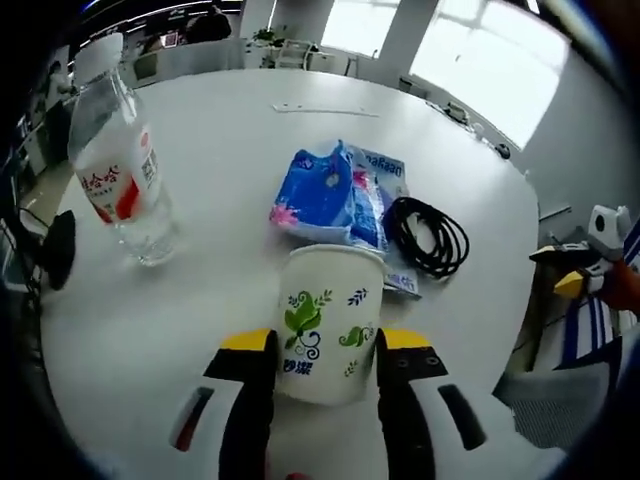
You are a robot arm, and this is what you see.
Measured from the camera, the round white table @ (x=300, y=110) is 38.7 centimetres away.
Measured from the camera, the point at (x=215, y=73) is 56.5 centimetres away.
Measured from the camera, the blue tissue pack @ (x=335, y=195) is 19.3 centimetres away.
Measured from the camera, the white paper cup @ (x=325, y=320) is 8.9 centimetres away.
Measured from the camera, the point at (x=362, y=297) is 9.6 centimetres away.
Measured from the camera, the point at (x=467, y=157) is 55.6 centimetres away.
